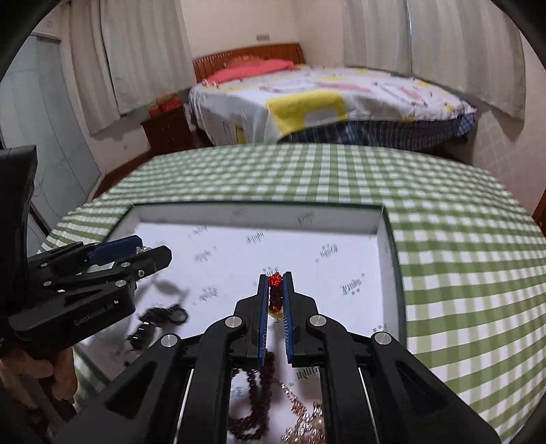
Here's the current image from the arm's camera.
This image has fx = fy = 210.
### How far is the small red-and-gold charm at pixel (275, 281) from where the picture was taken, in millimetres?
approximately 124 mm

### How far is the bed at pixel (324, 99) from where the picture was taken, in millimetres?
approximately 444 mm

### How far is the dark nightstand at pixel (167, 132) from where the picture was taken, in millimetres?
approximately 1724 mm

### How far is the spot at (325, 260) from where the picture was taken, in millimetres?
approximately 184 mm

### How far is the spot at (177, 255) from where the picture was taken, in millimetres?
approximately 215 mm

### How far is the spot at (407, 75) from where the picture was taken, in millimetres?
approximately 1014 mm

